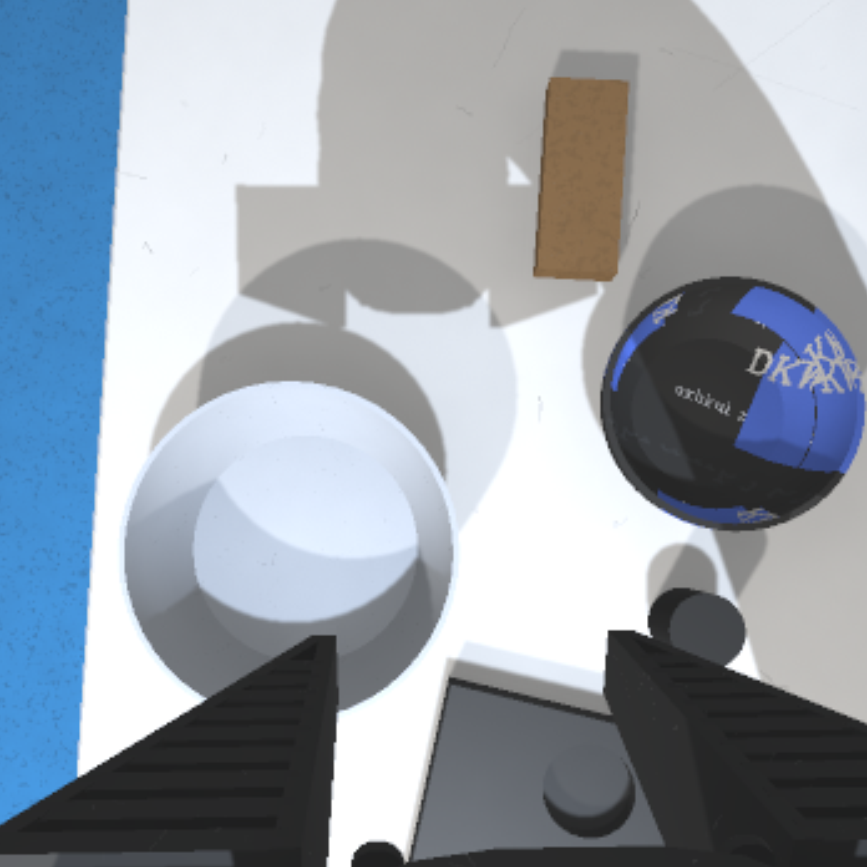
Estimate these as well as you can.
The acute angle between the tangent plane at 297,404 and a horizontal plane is 75°.
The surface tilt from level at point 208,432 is 75°.
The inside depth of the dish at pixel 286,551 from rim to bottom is 3.9 cm.
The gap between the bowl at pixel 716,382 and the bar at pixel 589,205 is 2.2 cm.
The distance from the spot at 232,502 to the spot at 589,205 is 17.7 cm.
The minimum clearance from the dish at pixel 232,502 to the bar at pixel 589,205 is 8.6 cm.
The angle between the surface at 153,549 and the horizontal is 74°.
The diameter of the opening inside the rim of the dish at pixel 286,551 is 10.9 cm.
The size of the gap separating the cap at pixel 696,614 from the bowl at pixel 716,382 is 2.2 cm.
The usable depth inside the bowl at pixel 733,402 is 2.2 cm.
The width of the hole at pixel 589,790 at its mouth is 3.3 cm.
